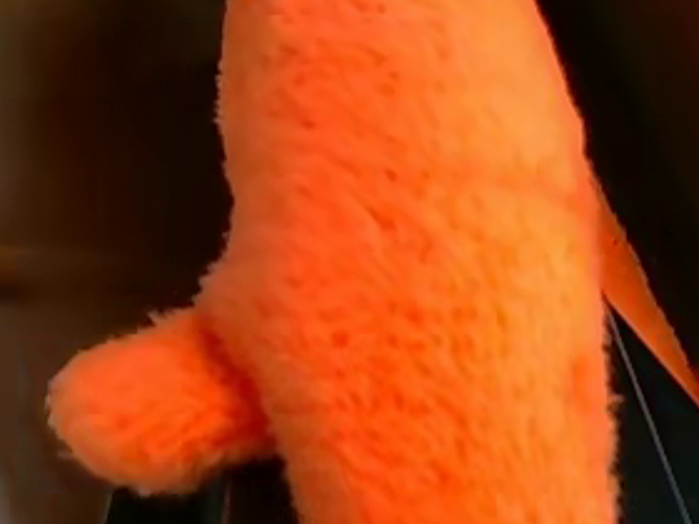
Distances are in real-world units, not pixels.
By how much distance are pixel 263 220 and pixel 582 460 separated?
0.082ft

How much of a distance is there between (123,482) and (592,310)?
33 millimetres

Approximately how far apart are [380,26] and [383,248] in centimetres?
1.6

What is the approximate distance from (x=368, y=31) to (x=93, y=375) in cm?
3.0

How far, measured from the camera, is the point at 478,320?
0.195ft

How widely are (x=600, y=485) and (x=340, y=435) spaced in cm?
1.6

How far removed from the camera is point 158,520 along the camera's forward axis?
69mm

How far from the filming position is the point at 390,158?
6.3 centimetres

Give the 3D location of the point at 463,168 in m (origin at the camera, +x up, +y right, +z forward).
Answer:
(0.006, 0.007, 0.062)

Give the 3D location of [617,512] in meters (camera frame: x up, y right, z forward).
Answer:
(-0.015, 0.017, 0.064)

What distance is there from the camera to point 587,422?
6.2 centimetres

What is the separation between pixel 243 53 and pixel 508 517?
3.6cm

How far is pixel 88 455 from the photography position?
6.7 cm

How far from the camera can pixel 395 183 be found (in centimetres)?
6.2

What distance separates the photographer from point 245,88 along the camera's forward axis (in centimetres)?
7.0

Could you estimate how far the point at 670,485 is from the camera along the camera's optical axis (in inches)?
2.68

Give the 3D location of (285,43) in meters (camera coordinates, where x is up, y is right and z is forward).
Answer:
(0.015, -0.004, 0.068)

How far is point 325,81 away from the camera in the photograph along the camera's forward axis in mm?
66
